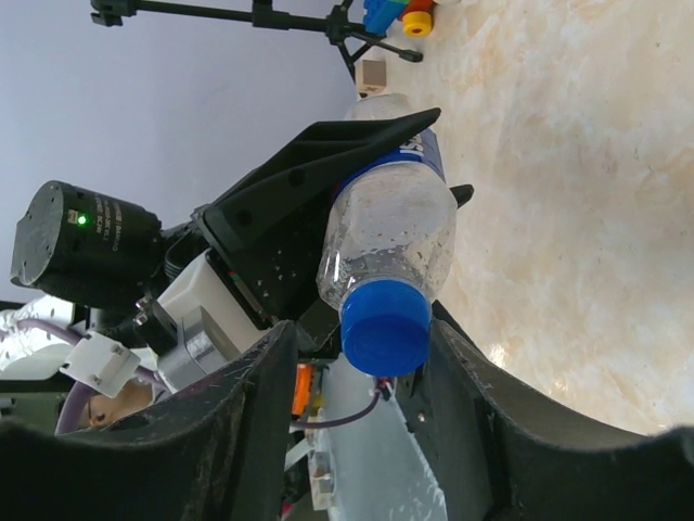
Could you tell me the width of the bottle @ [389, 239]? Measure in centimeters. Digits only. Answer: 5.4
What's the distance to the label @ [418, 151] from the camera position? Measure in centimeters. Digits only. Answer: 22.7
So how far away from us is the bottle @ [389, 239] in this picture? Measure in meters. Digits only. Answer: 0.178
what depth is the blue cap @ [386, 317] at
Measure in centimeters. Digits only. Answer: 14.5
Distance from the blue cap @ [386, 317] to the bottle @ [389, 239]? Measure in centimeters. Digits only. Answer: 4.2
